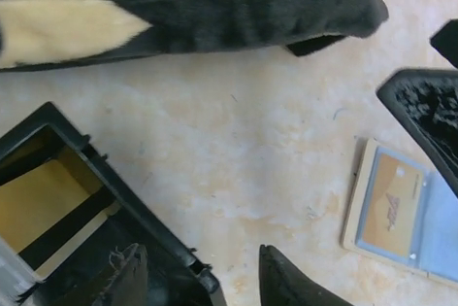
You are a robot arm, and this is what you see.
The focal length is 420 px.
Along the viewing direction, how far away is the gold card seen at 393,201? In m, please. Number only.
0.388
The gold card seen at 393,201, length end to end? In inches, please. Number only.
3.4
